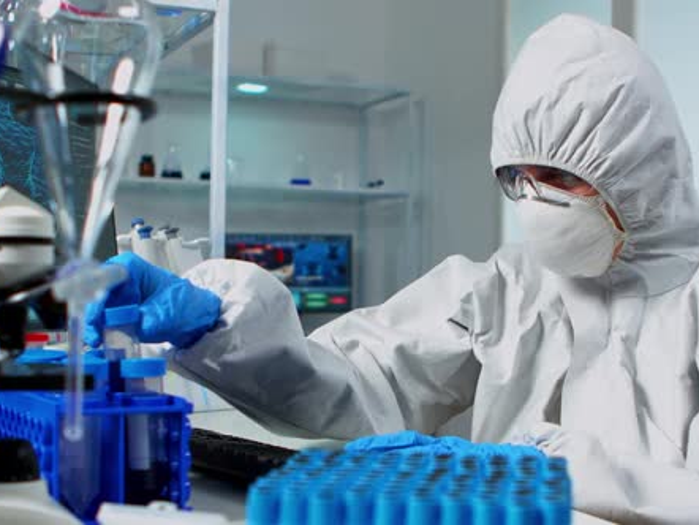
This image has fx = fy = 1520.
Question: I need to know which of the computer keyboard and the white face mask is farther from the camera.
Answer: white face mask

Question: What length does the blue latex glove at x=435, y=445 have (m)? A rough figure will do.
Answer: 0.2

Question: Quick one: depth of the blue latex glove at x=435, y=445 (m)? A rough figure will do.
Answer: 1.6

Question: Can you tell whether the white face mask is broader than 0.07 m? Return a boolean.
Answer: True

